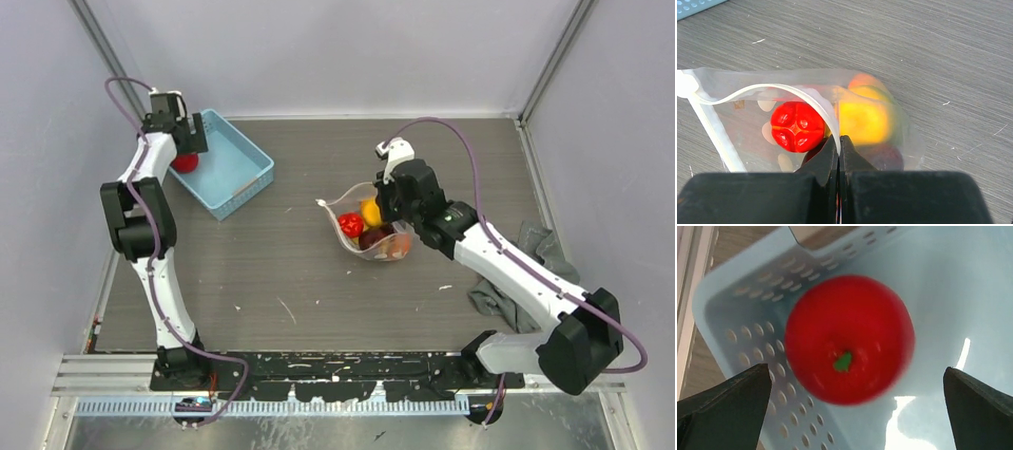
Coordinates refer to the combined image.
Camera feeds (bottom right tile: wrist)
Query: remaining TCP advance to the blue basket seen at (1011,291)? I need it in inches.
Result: 2.9 in
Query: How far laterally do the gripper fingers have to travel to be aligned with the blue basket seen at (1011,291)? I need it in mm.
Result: right 107 mm
